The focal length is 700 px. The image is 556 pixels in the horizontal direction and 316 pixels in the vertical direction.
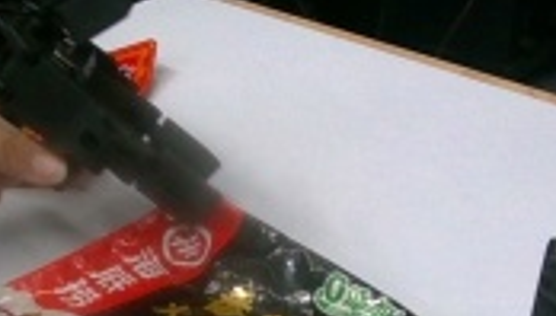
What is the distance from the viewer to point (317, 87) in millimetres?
550

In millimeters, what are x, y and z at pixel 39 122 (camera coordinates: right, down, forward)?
(-111, -17, 319)

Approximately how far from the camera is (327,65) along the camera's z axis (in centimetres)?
58.2

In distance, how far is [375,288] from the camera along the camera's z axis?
1.060 feet

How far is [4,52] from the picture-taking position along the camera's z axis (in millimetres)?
311

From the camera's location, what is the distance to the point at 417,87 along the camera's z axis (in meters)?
0.543

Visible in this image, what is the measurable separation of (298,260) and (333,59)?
0.939 ft

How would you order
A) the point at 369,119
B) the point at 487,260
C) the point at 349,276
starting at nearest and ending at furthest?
the point at 349,276 → the point at 487,260 → the point at 369,119

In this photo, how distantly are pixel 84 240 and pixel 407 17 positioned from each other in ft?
4.584

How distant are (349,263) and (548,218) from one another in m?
0.115

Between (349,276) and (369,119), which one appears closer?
(349,276)

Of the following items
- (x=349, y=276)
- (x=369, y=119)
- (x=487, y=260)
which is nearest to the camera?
(x=349, y=276)

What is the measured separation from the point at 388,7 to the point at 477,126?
1224 millimetres

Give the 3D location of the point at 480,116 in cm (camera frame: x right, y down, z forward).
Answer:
(13.6, -2.6, 50.2)

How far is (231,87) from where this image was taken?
556 millimetres

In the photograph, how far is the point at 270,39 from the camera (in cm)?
63.4

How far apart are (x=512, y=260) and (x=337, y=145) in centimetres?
14.6

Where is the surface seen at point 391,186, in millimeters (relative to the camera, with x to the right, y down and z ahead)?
(67, 18, 432)

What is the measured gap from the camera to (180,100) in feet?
1.777

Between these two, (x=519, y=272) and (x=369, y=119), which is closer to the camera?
(x=519, y=272)

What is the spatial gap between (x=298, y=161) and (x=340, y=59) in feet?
0.520

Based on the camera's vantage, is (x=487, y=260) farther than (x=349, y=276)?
Yes

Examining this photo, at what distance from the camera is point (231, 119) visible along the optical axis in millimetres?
512
